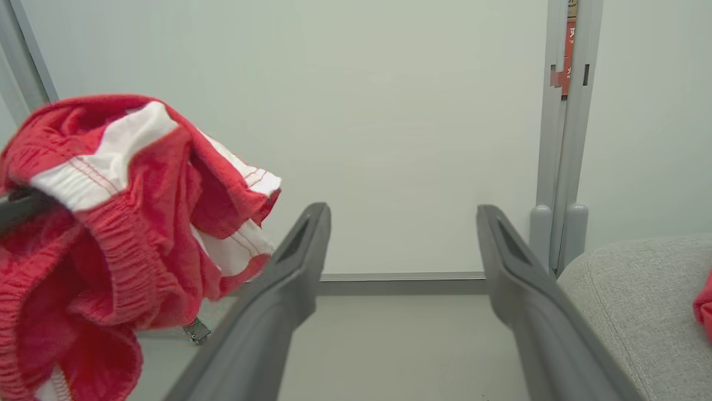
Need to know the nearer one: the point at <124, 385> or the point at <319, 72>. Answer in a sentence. The point at <124, 385> is in front.
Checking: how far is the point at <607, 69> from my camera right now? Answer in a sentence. It's about 55.3 cm away.
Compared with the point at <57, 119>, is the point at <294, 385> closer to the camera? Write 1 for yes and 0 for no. 0
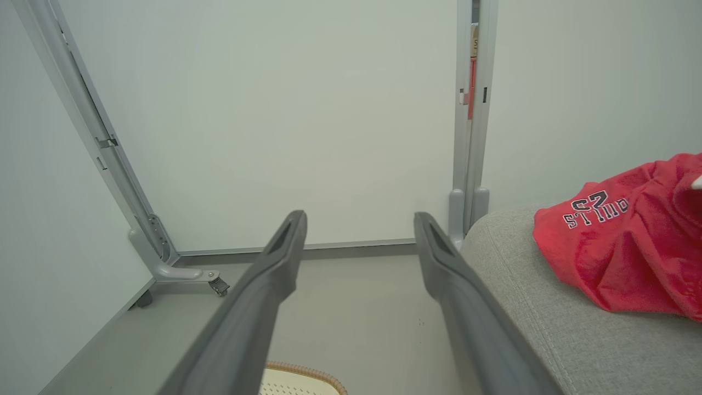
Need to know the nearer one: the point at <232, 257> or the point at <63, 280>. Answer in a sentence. The point at <63, 280> is in front.
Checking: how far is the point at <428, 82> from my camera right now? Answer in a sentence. It's about 63.1 cm away.
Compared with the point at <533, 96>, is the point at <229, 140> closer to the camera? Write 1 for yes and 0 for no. 0
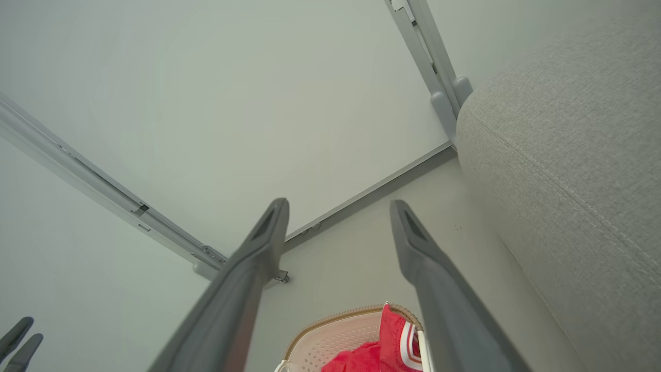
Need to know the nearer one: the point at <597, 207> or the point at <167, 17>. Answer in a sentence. The point at <597, 207> is in front.
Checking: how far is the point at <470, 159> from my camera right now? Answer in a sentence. It's about 38.7 cm away.
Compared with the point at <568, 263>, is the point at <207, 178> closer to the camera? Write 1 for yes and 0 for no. 0
